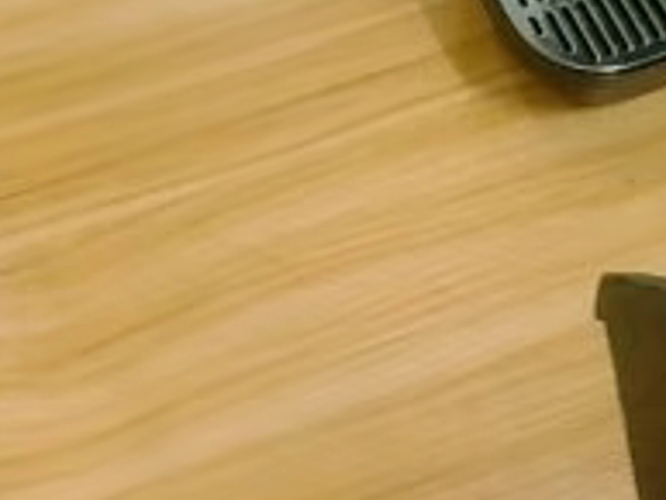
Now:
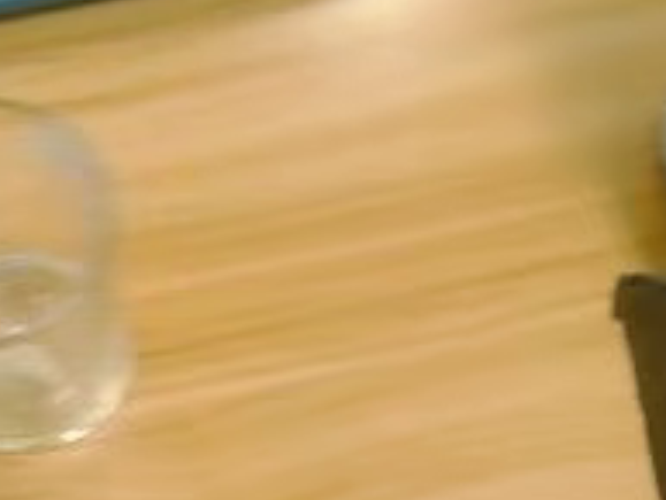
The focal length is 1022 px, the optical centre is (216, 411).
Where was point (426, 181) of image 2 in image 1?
[252, 8]
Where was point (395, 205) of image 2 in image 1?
[225, 33]
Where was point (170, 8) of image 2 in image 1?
out of view
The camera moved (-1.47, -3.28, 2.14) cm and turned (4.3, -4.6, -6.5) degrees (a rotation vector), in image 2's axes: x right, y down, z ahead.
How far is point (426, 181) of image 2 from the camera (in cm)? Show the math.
In image 1: (252, 8)
Lens distortion: small
Corrected for the turn = (252, 8) rotated by (-4.3, 4.6, 6.5) degrees = (373, 102)
Shift in y = 102 - 181 = -79 px
Pixels from centre = 102 - 411 = -309 px
Depth = (focal length × move down - pixels from centre × move ahead) / shift = (1022 × (-3.28) - (-309) × 2.14) / (-79) = (-3352.16 - (-661.26)) / (-79) = -2690.9 / (-79) = 34.1 cm
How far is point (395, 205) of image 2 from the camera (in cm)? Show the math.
In image 1: (225, 33)
Lens distortion: small
Corrected for the turn = (225, 33) rotated by (-4.3, 4.6, 6.5) degrees = (344, 124)
Shift in y = 124 - 205 = -81 px
Pixels from centre = 124 - 411 = -287 px
Depth = (focal length × move down - pixels from centre × move ahead) / shift = (1022 × (-3.28) - (-287) × 2.14) / (-81) = (-3352.16 - (-614.18)) / (-81) = -2737.98 / (-81) = 33.8 cm
